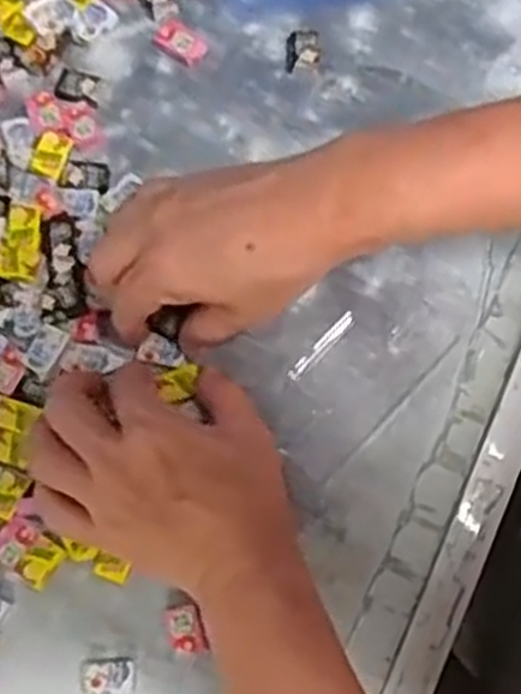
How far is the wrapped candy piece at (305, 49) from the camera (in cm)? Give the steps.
Opposite edges: (292, 31), (292, 73)
Real size ≈ 2.5 cm
Size in the image = 73 − 31 = 42 px
Focal length ≈ 920 px
Depth = focal length × real size ÷ size in the image = 920 × 2.5 ÷ 42 = 54.8 cm
